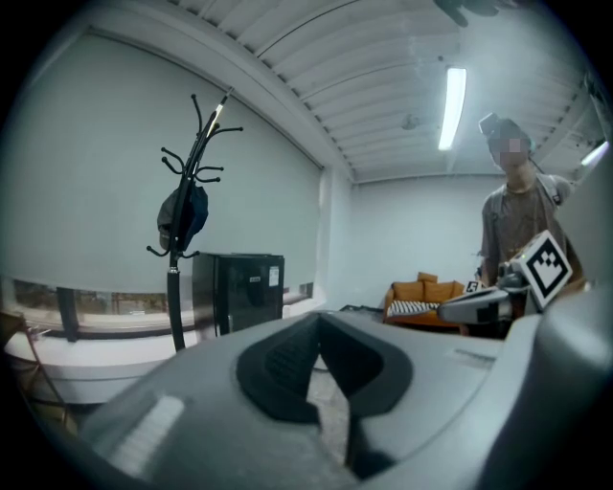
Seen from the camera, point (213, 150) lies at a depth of 0.89 meters.
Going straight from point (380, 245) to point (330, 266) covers 1.14 meters.
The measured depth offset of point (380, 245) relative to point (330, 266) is 0.48 meters.
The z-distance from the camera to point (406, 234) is 2.31 meters.
